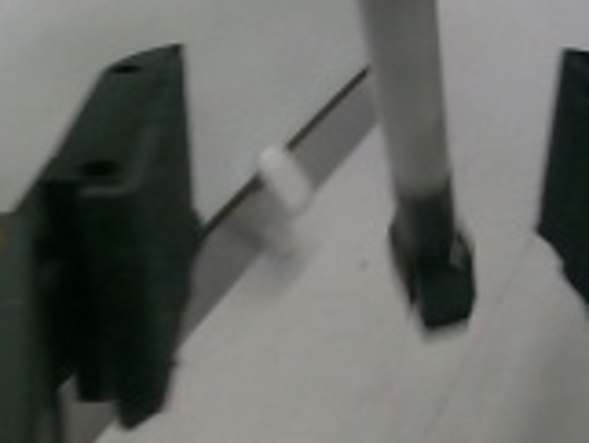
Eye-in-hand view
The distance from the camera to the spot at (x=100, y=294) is 0.087 m.
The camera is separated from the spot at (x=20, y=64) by 0.193 m.
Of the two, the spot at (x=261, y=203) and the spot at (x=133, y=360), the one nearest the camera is the spot at (x=133, y=360).
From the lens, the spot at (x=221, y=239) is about 0.264 m away.
